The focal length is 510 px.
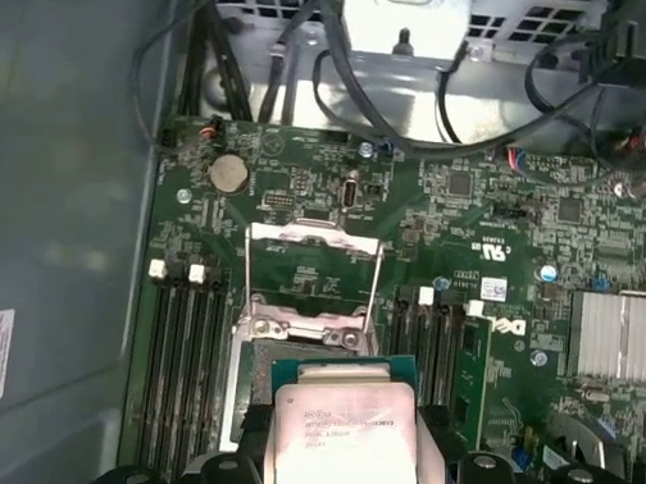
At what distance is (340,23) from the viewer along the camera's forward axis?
19.9 cm

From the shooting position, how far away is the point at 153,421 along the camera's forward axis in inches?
10.45

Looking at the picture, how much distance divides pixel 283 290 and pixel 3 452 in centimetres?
13.9

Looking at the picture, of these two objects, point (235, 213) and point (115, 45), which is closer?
point (115, 45)

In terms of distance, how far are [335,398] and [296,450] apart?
0.018m

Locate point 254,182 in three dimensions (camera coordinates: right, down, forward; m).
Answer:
(-0.037, -0.032, 0.273)

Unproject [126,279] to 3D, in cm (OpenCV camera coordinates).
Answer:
(-10.0, 1.9, 25.7)

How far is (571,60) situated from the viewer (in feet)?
0.943

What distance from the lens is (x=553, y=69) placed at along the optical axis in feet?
0.941

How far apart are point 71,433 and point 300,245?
0.137 metres

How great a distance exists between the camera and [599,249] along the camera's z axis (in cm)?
26.5

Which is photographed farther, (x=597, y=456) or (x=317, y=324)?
(x=317, y=324)

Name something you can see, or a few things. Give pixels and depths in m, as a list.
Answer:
- cpu cover [312,254]: 0.269 m
- silver heat sink [618,336]: 0.252 m
- pale silvery cpu [341,448]: 0.149 m

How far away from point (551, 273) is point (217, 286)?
6.67 inches

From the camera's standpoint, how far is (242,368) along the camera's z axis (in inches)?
10.42

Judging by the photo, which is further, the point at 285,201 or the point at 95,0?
the point at 285,201

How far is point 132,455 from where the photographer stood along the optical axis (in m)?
0.264

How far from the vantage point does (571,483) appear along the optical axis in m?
0.105
